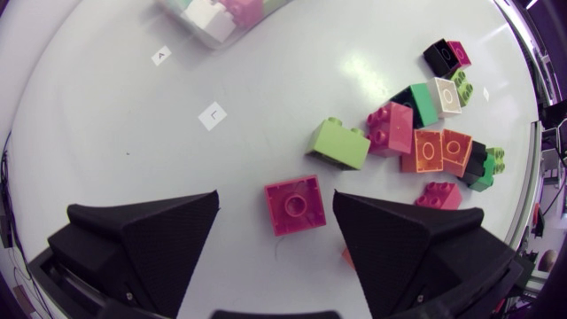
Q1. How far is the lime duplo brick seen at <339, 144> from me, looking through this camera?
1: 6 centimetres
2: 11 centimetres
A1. 2

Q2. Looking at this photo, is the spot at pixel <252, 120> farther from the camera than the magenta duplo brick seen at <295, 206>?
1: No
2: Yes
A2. 2

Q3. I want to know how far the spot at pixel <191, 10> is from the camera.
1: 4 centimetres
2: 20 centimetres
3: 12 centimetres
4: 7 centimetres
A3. 3

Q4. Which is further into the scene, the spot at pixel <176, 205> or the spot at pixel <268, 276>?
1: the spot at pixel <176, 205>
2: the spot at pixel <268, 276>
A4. 2

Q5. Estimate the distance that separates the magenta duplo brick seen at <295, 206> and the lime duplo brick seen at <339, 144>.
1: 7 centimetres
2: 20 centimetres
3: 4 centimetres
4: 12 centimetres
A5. 3

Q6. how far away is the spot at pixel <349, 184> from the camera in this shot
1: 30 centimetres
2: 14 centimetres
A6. 2

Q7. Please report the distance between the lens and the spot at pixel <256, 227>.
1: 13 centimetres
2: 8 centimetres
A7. 1

